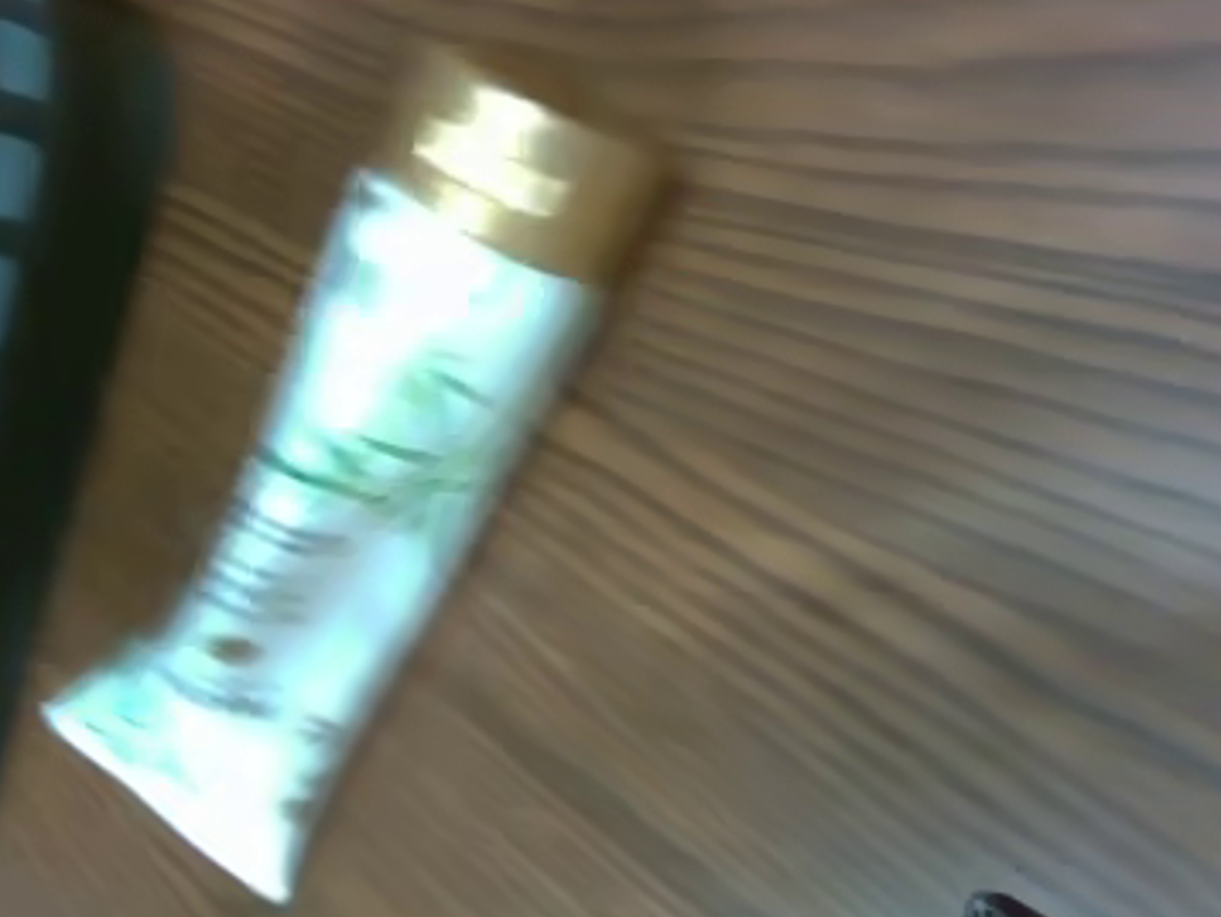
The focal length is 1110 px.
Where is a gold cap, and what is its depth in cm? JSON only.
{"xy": [504, 152], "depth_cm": 19.0}
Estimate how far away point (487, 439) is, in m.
0.23
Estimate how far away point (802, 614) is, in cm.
20.5
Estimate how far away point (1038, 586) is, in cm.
17.9
